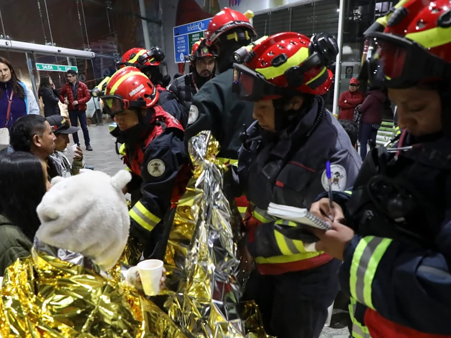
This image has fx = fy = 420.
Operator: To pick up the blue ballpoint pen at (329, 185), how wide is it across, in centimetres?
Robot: 0.8 centimetres.
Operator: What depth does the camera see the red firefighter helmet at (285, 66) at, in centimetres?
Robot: 135.2 centimetres.
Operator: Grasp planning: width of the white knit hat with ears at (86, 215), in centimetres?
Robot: 22.0 centimetres.
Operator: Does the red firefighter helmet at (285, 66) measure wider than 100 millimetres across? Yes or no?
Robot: Yes.
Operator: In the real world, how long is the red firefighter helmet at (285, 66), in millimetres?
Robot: 356 millimetres.
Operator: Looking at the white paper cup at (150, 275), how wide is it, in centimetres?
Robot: 6.9 centimetres.
